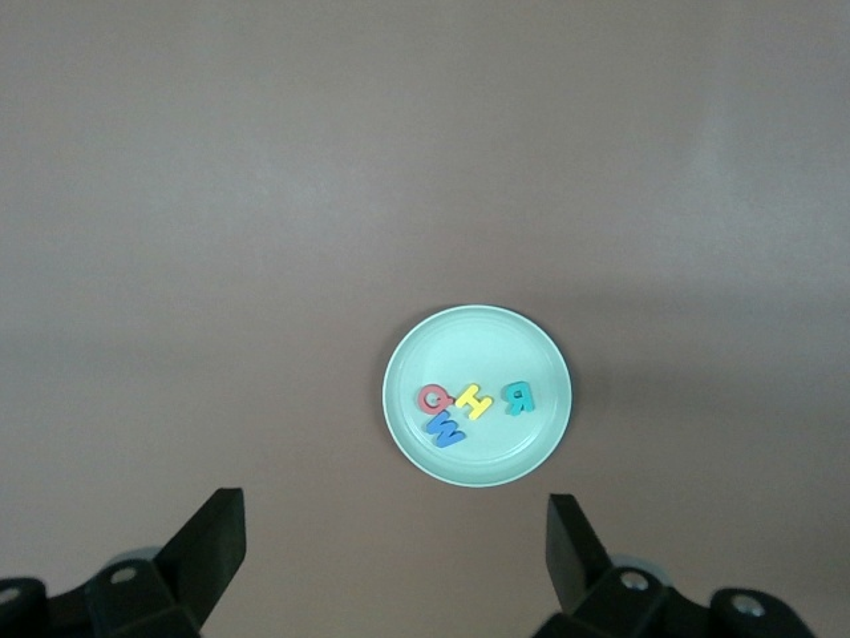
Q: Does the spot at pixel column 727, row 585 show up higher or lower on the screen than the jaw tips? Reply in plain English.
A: The spot at pixel column 727, row 585 is lower in the picture.
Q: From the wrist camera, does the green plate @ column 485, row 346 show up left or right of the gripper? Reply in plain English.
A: The green plate lies to the gripper's right.
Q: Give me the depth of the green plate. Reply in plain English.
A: The green plate lies at roughly 55.8 cm from the camera.
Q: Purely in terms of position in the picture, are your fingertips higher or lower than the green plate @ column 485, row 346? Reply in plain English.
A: The fingertips are lower in the picture.
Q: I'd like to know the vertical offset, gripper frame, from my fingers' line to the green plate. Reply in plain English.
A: To line the gripper up with the green plate in its own frame, it must move 0.4 cm up.
